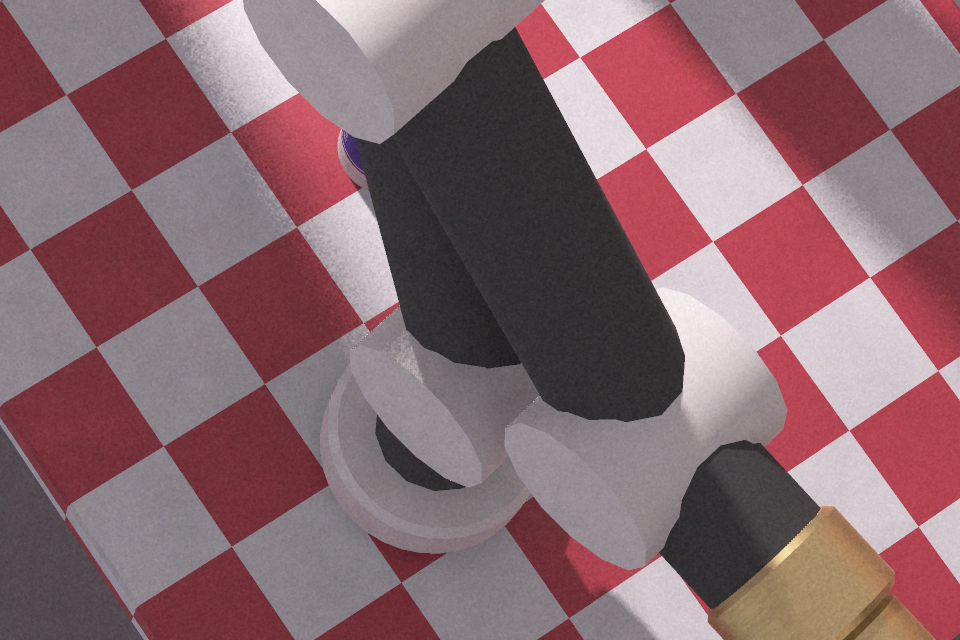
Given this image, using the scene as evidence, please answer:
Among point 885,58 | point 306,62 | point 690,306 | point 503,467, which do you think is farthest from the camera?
point 885,58

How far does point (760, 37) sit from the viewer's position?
1.541 meters

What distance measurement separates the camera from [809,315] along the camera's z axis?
1499 millimetres

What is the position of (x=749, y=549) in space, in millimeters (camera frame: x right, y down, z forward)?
(104, 89, 1218)

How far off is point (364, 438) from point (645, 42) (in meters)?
0.261

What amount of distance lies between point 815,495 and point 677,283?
119 millimetres

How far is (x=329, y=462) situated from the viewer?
1.412 metres

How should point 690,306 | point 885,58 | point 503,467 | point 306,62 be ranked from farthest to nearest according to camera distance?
point 885,58 > point 503,467 > point 690,306 > point 306,62

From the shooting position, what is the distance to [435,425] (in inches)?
50.43

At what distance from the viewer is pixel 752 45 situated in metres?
1.538

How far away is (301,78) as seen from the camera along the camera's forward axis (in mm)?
1131

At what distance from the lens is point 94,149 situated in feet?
4.795

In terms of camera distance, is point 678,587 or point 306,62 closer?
point 306,62

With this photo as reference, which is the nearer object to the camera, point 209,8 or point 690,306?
point 690,306

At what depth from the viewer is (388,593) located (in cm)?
142.1

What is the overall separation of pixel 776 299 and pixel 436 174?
1.286 ft

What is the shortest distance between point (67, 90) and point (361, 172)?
142 millimetres

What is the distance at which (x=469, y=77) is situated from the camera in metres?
1.114

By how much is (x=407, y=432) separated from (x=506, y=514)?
11.1cm

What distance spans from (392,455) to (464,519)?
1.74 inches

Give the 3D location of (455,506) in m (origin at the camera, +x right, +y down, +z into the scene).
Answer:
(-0.011, 0.083, 1.402)

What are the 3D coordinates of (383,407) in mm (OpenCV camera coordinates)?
(-40, 36, 1314)

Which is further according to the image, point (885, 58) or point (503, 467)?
point (885, 58)
